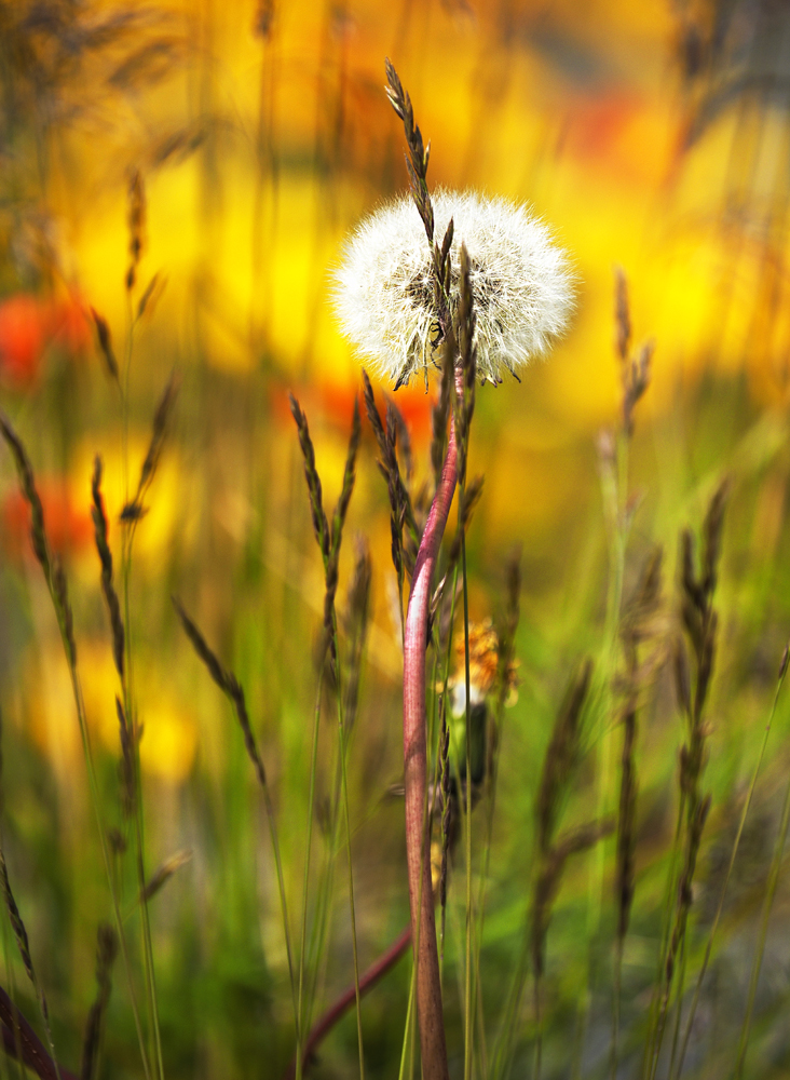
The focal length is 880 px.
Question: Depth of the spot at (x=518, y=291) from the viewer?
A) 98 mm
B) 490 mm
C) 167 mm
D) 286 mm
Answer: C

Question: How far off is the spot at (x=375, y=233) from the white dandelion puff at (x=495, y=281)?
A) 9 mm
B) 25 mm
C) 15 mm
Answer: B

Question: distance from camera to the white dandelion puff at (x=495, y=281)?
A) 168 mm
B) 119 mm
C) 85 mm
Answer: A

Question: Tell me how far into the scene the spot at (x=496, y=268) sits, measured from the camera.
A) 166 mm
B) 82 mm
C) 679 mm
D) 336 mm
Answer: A

